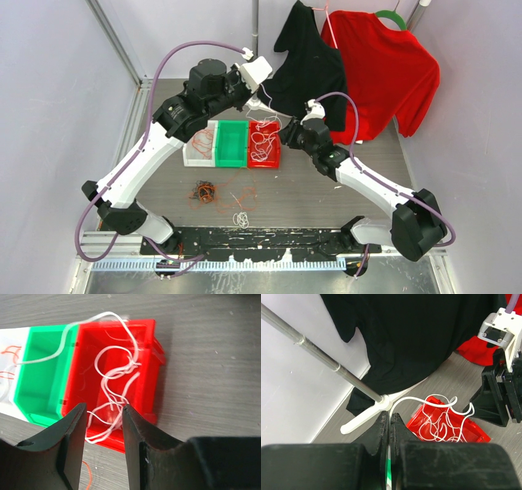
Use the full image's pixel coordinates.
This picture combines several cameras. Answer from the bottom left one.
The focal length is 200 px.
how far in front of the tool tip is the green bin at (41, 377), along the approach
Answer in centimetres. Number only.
17.5
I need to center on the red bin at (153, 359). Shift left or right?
right
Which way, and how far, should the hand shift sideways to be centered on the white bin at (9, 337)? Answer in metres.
left: 0.210
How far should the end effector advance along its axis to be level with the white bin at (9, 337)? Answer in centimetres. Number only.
26.8
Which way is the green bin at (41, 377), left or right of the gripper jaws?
left
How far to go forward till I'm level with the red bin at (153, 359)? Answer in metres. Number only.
0.103
